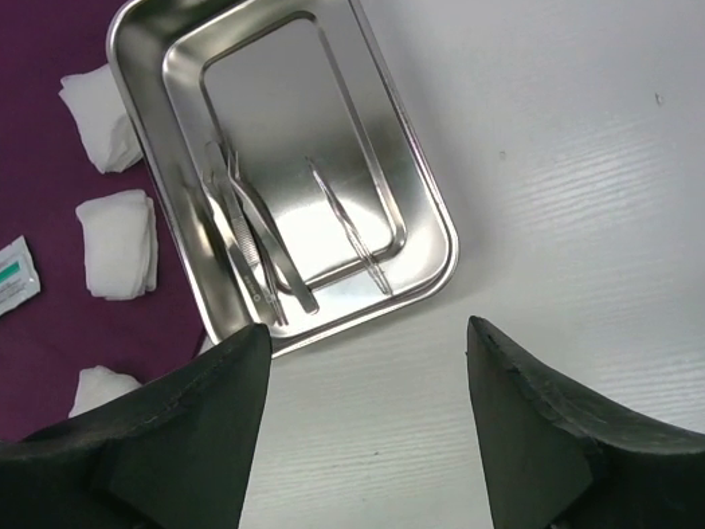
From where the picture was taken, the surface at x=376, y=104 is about 13.2 inches away.
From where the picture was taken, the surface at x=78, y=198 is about 16.0 inches away.
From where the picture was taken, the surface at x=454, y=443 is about 12.7 inches away.
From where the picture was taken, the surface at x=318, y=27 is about 13.6 inches away.
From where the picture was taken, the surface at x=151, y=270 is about 14.9 inches away.
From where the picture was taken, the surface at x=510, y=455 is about 3.8 inches away.
